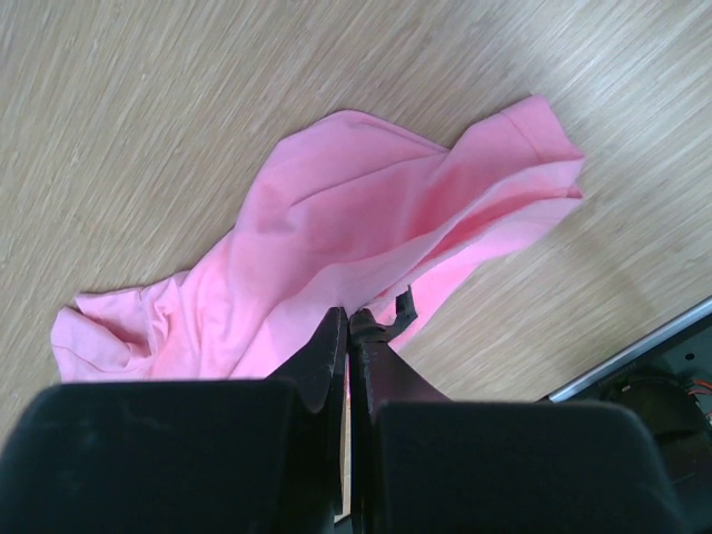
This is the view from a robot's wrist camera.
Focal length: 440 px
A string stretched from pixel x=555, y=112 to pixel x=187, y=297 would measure 33.4 cm.
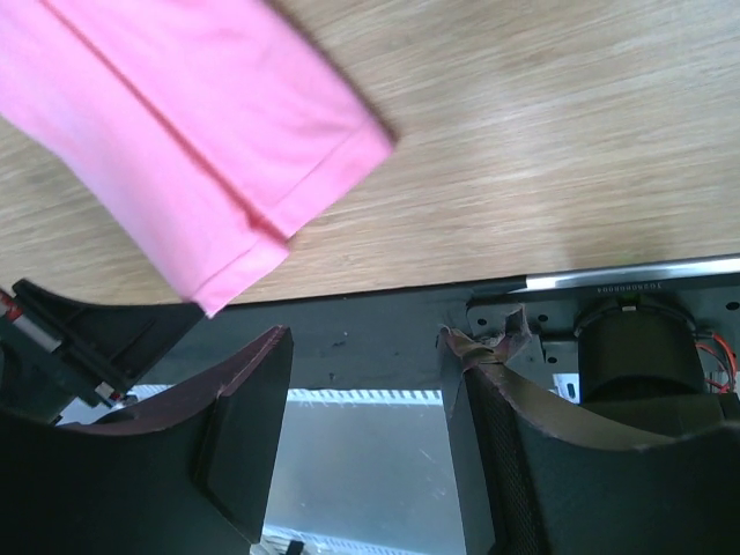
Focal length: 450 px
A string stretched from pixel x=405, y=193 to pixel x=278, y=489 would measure 52.8 cm.
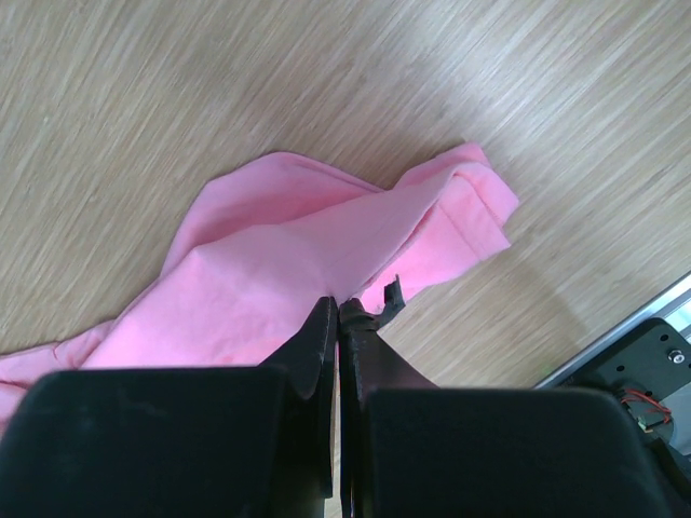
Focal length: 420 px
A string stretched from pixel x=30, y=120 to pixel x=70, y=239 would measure 8.6 cm.
